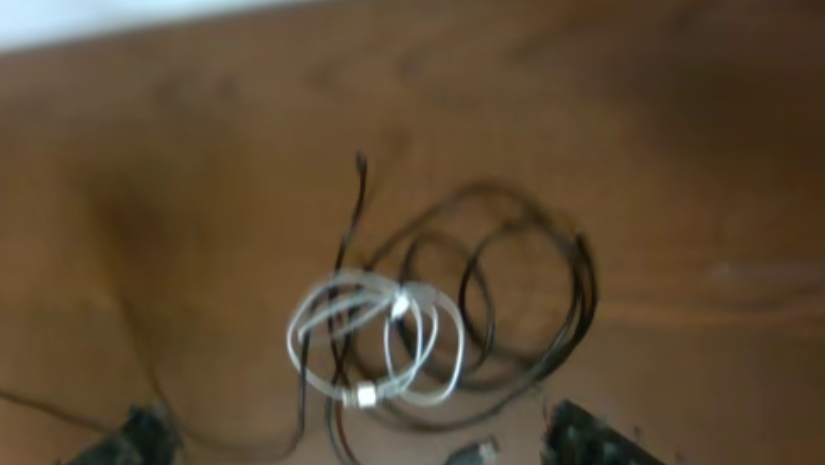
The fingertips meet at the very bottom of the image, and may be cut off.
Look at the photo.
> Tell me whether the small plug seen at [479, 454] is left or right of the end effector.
right
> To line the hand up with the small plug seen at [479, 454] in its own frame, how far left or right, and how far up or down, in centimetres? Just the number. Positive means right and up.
[10.6, -25.4]
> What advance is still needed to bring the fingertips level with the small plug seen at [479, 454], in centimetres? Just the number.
26.4
